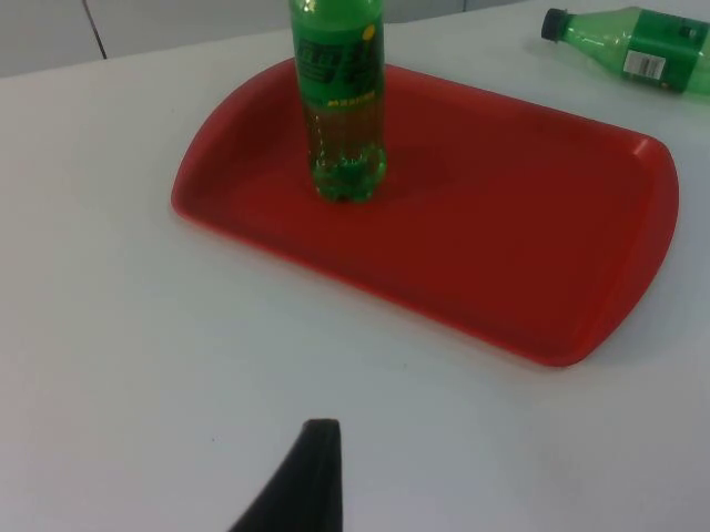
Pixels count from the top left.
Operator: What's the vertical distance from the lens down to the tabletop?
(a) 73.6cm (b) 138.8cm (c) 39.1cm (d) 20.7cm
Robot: (c) 39.1cm
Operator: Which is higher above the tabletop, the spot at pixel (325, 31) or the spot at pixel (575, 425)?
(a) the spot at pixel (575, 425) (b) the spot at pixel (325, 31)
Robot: (b) the spot at pixel (325, 31)
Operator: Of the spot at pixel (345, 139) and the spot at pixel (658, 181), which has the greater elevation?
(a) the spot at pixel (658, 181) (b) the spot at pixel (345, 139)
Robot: (b) the spot at pixel (345, 139)
